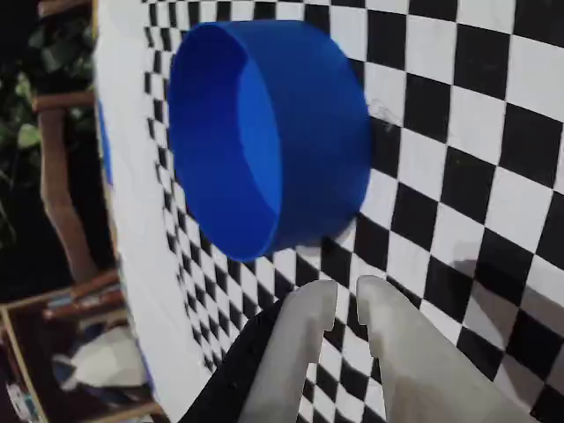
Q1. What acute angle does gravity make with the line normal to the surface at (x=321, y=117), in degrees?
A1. 86

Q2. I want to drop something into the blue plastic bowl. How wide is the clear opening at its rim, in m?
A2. 0.100

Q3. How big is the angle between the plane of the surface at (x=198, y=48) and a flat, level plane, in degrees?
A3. 90

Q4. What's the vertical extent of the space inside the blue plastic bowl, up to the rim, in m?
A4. 0.040

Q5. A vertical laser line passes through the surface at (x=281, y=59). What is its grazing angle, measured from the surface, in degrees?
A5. 2

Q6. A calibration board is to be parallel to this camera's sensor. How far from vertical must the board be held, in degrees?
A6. 30

